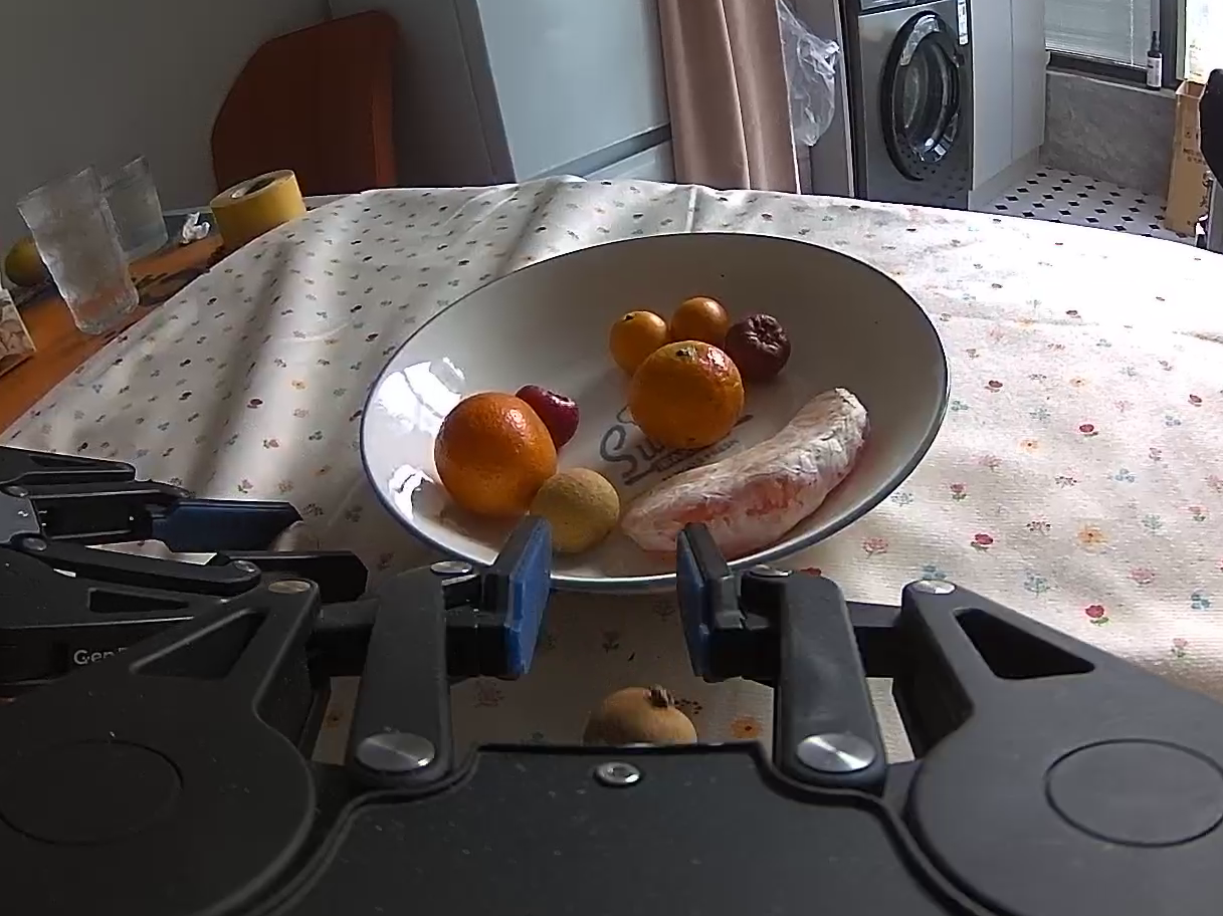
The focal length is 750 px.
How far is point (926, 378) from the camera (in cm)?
23.0
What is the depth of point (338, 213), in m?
0.586
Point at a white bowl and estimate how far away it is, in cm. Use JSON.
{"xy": [536, 325], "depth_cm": 32.9}
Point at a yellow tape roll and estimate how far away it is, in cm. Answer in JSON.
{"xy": [262, 203], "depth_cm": 56.0}
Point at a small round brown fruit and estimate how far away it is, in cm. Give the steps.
Pixel: (759, 344)
Edges: (742, 319), (776, 374)
Apparent size = sqrt((776 - 742)^2 + (374 - 319)^2) = 65 px
Actual size ≈ 2.5 cm
Distance from the camera = focal length * actual size / apparent size = 750 * 2.5 / 65 = 28.8 cm
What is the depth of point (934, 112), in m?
1.755
